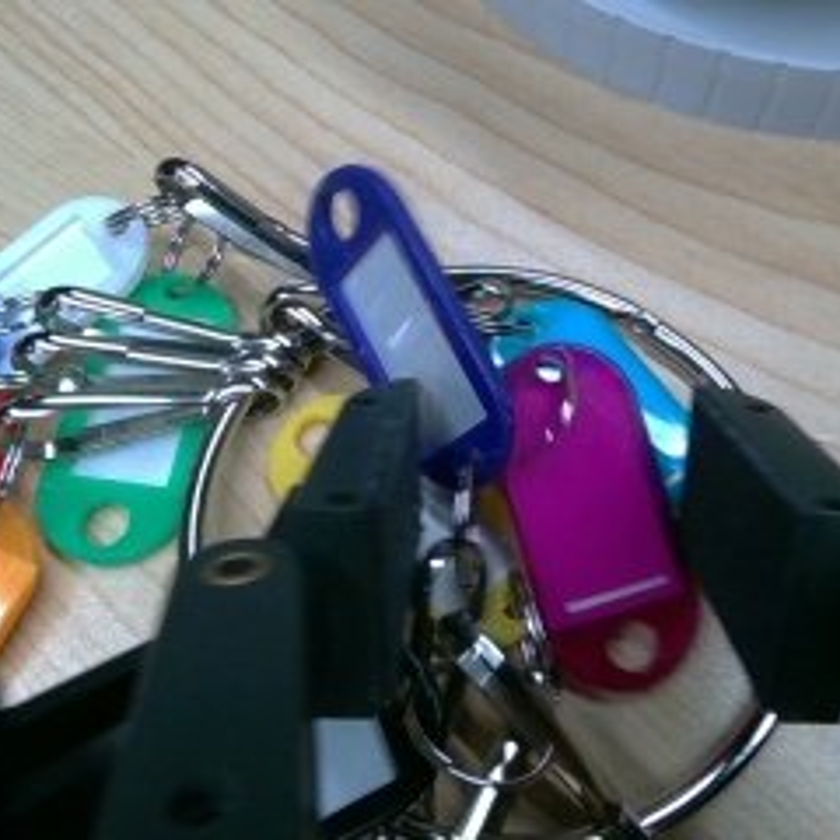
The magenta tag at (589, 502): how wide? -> About 0.020 m, judging by the image.
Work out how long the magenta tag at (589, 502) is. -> It measures roughly 0.049 m.
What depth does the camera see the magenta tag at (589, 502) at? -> Its depth is about 0.103 m.
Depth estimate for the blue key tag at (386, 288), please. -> Somewhere near 0.097 m.
